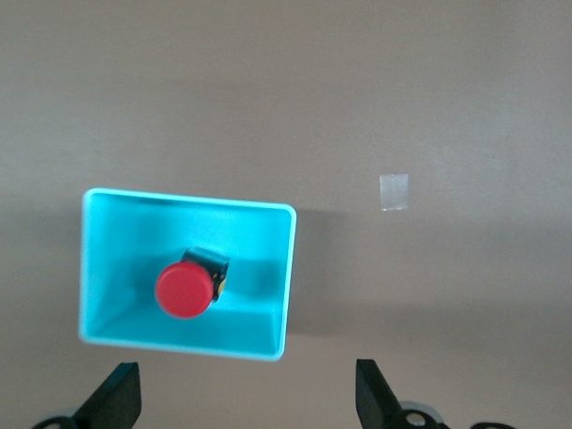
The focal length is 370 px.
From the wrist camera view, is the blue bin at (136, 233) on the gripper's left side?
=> Yes
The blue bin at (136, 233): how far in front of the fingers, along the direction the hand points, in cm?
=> 15.7 centimetres
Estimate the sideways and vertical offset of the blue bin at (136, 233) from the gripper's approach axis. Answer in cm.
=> Left by 10.9 centimetres, up by 4.6 centimetres
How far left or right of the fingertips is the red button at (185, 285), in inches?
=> Left by 1.9 inches
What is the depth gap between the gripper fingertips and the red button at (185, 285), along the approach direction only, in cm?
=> 8.0 centimetres
